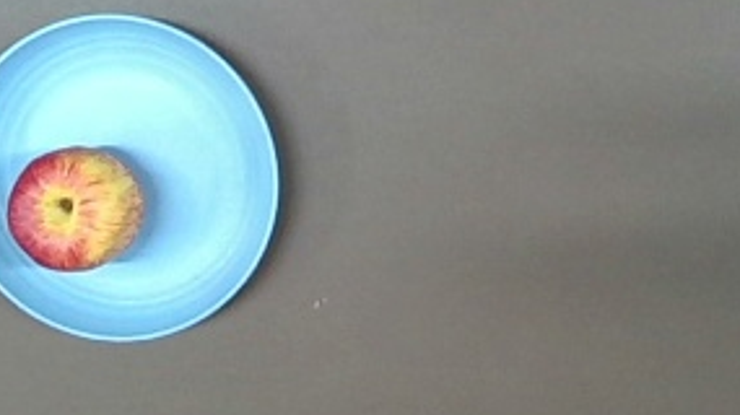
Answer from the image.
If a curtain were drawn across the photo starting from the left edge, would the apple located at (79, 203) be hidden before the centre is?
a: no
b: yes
b: yes
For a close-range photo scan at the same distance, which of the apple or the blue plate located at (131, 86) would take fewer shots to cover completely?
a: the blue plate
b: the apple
b: the apple
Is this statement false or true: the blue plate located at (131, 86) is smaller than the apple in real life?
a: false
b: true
a: false
